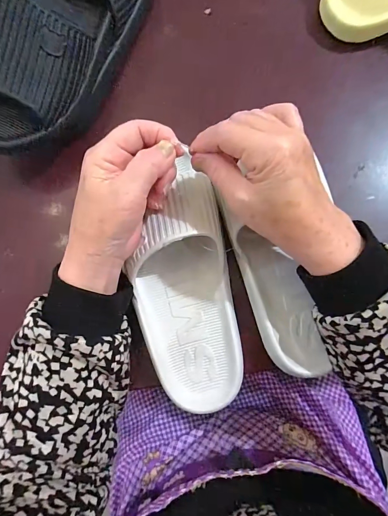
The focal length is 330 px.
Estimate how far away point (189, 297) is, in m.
0.28
